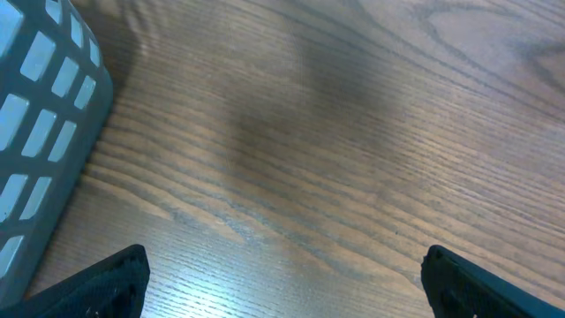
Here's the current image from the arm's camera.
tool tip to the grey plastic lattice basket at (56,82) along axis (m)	0.087
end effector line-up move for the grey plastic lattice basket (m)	0.124 to the left, 0.042 up
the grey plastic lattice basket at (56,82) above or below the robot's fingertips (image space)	above
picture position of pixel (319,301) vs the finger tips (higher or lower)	lower
